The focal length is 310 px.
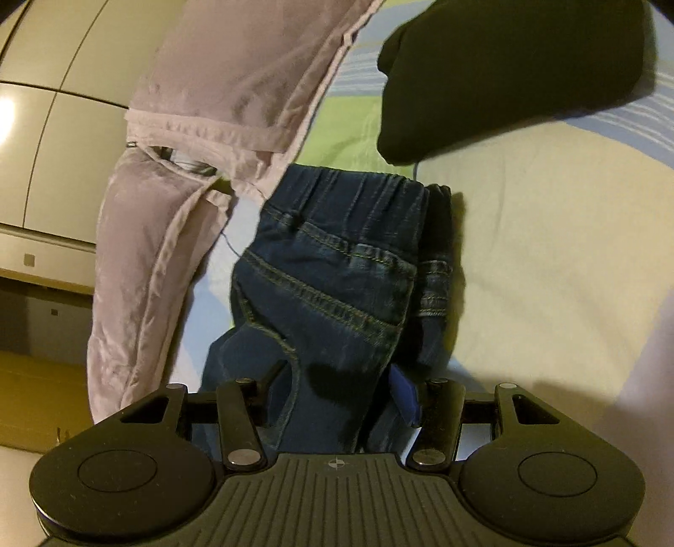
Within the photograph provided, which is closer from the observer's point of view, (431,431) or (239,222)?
(431,431)

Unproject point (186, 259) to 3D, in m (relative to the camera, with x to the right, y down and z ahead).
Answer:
(-0.238, -0.061, 0.475)

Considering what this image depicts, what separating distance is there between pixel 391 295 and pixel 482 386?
0.234 ft

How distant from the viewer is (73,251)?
1.560 meters

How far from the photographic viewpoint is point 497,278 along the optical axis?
0.158 metres

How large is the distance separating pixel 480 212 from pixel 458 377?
0.321 ft

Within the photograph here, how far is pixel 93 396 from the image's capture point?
586 millimetres

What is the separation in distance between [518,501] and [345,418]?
13.2 cm

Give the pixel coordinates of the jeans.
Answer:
(337,260)

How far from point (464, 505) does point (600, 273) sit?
0.133 m

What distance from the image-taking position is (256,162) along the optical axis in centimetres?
36.8

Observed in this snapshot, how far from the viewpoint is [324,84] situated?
317 mm

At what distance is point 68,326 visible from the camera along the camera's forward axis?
2.364 m

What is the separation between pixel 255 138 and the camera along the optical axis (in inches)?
13.68

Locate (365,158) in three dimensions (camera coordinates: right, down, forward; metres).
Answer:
(0.028, -0.121, 0.258)

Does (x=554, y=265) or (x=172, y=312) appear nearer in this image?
(x=554, y=265)

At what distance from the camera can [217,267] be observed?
1.479 ft

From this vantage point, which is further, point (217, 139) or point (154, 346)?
point (154, 346)

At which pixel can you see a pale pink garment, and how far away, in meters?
(144,217), 0.447 meters

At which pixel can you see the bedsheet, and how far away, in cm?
(547,260), 13.6 cm
